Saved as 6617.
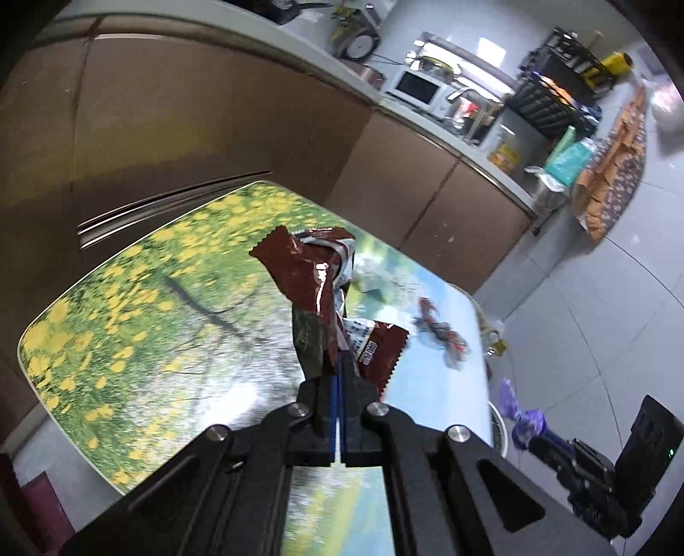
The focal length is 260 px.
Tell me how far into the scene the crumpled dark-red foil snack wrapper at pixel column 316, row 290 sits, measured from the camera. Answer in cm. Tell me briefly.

10.8 centimetres from the camera.

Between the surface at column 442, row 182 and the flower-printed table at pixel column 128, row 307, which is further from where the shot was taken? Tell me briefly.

The surface at column 442, row 182 is further away.

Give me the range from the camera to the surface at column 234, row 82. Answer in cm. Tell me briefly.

It's roughly 35.9 centimetres from the lens.

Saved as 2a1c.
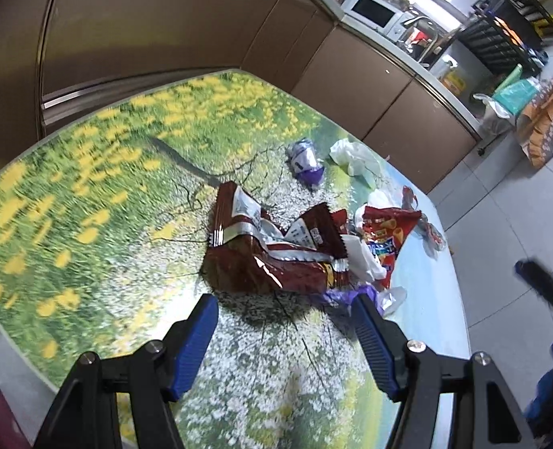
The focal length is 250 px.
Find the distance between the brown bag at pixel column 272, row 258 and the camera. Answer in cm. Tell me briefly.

15.8 centimetres from the camera.

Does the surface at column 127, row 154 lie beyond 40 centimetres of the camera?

no

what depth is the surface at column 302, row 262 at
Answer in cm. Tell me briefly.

Somewhere near 17.0 centimetres.

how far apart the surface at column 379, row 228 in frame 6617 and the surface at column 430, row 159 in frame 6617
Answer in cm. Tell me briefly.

Around 43.2 centimetres, point to point.

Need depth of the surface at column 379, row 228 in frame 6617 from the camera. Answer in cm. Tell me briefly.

Roughly 128.9 centimetres.

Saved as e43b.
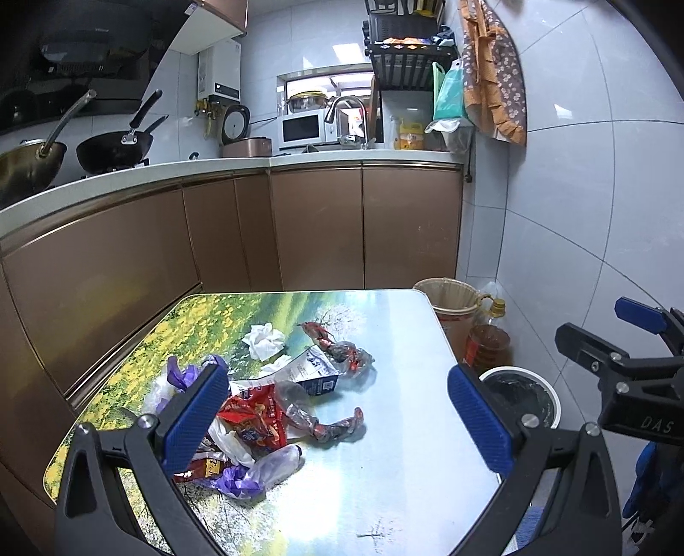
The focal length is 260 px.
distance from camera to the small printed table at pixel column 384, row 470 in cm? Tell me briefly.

Approximately 21.6 centimetres.

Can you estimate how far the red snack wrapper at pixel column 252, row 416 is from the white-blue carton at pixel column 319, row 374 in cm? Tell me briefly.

The distance is about 11.1 centimetres.

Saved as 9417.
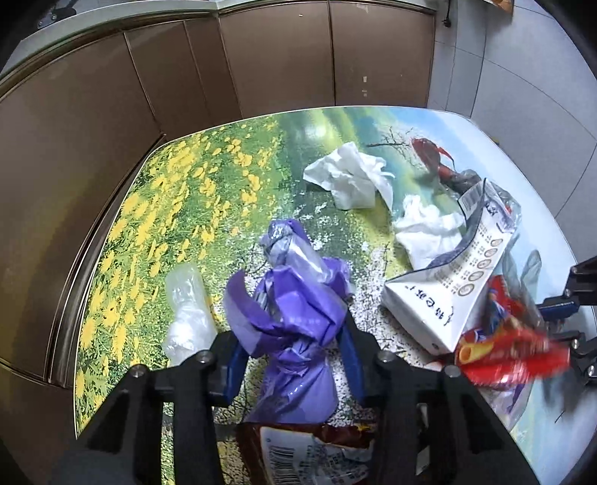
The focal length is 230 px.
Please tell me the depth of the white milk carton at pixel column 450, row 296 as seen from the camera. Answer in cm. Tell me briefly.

Around 11.1 centimetres.

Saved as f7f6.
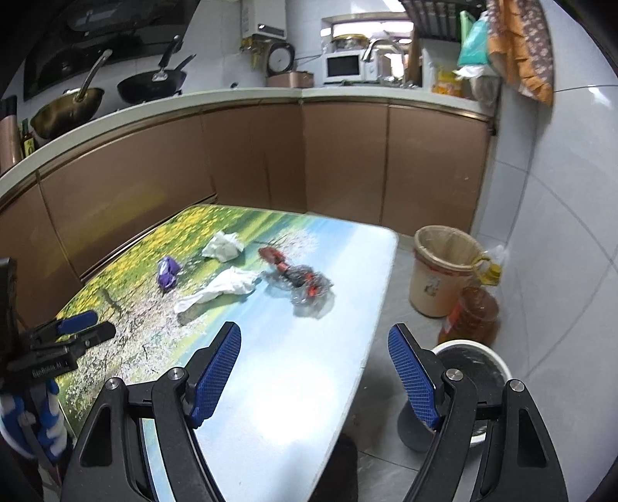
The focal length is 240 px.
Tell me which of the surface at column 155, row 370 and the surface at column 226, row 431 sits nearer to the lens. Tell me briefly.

I'd say the surface at column 226, row 431.

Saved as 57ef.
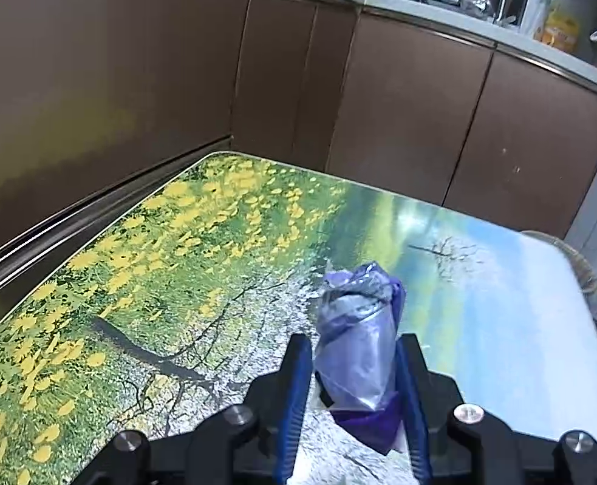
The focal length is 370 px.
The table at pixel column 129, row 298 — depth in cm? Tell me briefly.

Roughly 31.2 centimetres.

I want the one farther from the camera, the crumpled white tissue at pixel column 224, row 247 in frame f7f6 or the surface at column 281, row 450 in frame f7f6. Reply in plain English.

The crumpled white tissue at pixel column 224, row 247 in frame f7f6, by depth.

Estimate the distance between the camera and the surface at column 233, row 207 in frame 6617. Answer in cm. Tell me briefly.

I'd estimate 43.3 centimetres.

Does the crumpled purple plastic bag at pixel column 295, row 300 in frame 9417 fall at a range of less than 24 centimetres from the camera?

yes

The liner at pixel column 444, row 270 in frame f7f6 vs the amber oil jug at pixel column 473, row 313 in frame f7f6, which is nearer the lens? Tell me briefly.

It looks like the amber oil jug is nearer.

